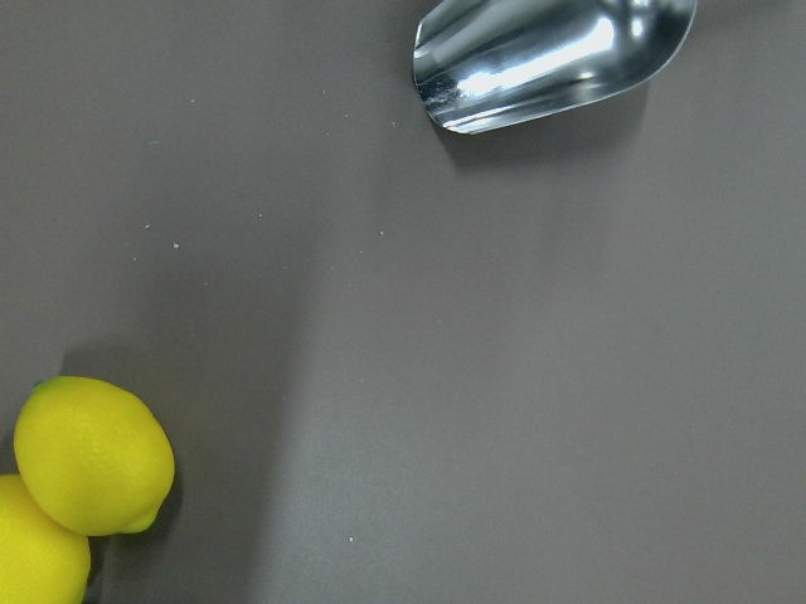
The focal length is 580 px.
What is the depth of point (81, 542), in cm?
30.2
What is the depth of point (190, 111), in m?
0.331
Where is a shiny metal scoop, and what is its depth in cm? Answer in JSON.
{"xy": [554, 58], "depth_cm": 31.0}
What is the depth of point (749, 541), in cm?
34.6
